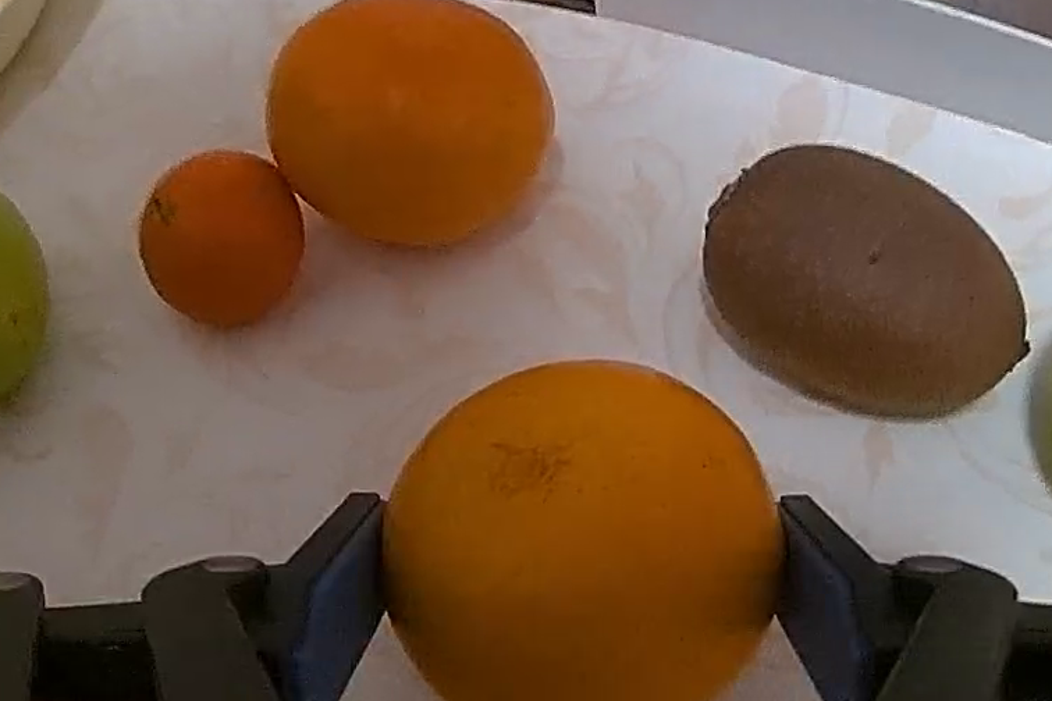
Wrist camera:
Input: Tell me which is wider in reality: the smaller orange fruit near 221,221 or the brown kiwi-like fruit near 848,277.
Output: brown kiwi-like fruit
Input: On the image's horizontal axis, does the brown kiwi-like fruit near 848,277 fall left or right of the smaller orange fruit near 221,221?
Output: right
